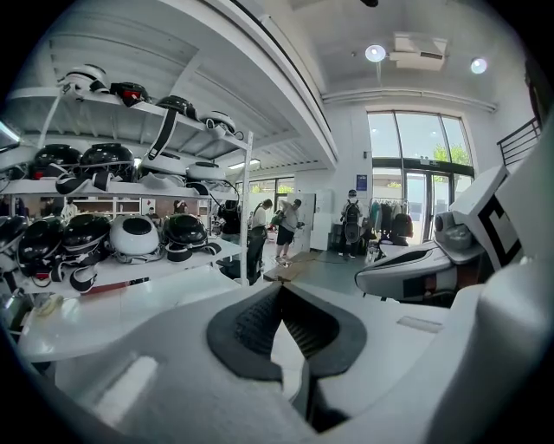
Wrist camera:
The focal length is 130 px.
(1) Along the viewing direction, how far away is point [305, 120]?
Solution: 1.55 metres.
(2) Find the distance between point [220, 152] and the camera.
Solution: 1.06 metres.
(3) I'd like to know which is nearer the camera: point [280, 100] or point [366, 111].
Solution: Point [280, 100].
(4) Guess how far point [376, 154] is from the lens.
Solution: 2.93 metres.
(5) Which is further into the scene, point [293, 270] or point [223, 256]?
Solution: Point [293, 270].
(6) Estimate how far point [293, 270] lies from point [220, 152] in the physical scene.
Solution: 2.21 metres.
